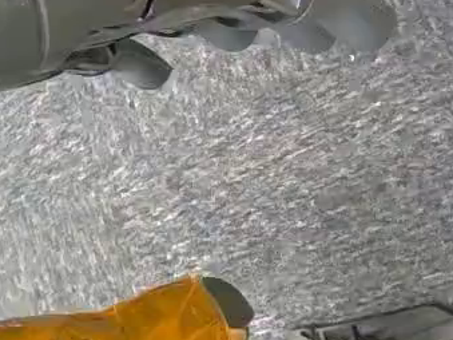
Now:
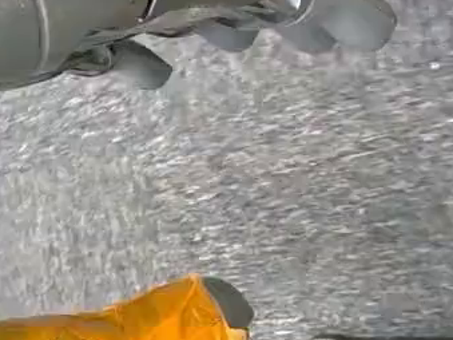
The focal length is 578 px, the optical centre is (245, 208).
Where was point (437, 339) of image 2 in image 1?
[401, 310]
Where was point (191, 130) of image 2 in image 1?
[147, 156]
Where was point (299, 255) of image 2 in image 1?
[264, 255]
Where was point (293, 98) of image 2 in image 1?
[233, 110]
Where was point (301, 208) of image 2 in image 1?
[258, 210]
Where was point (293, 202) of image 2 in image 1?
[249, 206]
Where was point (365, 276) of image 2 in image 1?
[326, 264]
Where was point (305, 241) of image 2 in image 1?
[266, 241]
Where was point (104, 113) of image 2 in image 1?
[66, 154]
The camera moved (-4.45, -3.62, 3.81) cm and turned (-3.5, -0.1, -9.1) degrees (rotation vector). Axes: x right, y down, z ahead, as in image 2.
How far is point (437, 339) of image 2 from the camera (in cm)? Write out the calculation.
Match in image 1: (401, 310)
Lens distortion: small
Without the rotation = (401, 310) rotated by (3.5, 0.1, 9.1) degrees = (385, 297)
Parallax in x = 385 - 437 = -52 px
Pixels from centre = 385 - 245 = 140 px
Depth = (focal length * move right - pixels from centre * move ahead) / parallax = (578 * (-4.45) - 140 * 3.81) / (-52) = (-2572.1 - 533.4) / (-52) = -3105.5 / (-52) = 59.7 cm
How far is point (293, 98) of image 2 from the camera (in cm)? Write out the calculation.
Match in image 1: (233, 110)
Lens distortion: small
Without the rotation = (233, 110) rotated by (3.5, 0.1, 9.1) degrees = (253, 73)
Parallax in x = 253 - 293 = -40 px
Pixels from centre = 253 - 245 = 8 px
Depth = (focal length * move right - pixels from centre * move ahead) / parallax = (578 * (-4.45) - 8 * 3.81) / (-40) = (-2572.1 - 30.48) / (-40) = -2602.58 / (-40) = 65.1 cm
